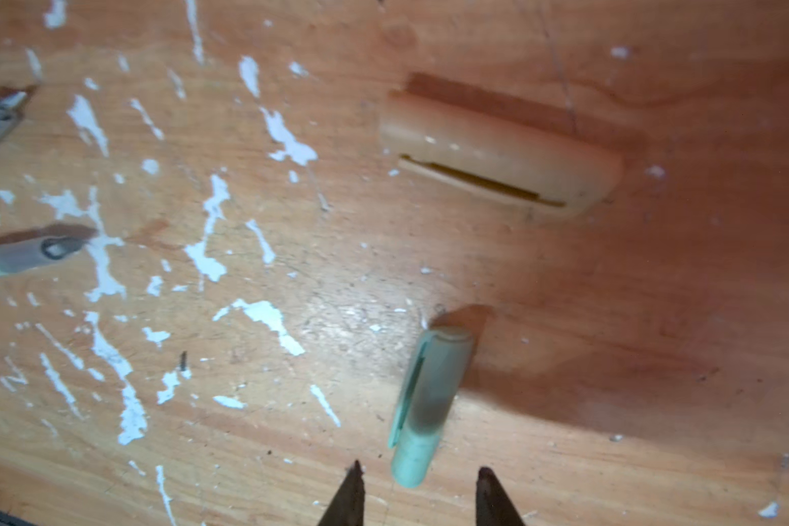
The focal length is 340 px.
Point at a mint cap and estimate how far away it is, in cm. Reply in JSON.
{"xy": [432, 403], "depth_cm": 10.7}
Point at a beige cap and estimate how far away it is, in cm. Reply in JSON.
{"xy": [498, 149], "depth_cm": 8.1}
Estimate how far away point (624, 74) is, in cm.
8.0
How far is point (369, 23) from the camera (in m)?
0.09
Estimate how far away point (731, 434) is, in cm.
9.9
